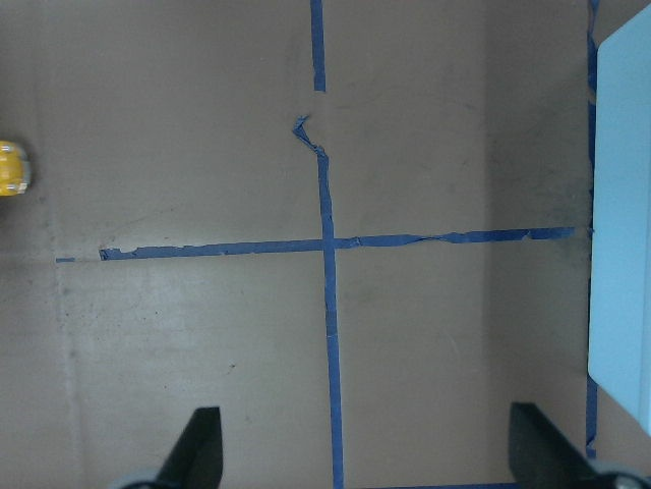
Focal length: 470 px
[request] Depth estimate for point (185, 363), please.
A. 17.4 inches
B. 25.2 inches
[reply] A
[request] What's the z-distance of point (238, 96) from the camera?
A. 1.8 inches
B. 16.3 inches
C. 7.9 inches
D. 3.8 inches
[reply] B
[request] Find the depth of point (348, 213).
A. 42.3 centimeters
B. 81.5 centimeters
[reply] A
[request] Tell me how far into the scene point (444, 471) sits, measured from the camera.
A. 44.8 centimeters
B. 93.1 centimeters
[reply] A
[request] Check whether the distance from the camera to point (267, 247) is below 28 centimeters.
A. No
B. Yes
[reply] A
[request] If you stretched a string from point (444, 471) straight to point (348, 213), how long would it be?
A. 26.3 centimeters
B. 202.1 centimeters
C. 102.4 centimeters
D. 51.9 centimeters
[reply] A
